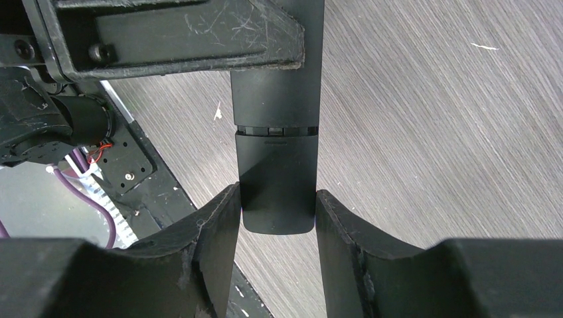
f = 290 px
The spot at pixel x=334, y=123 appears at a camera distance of 12.8in.
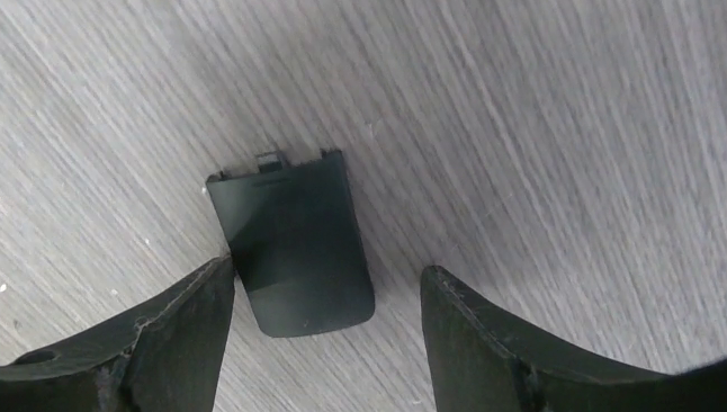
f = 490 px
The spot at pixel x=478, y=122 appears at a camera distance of 5.2in.
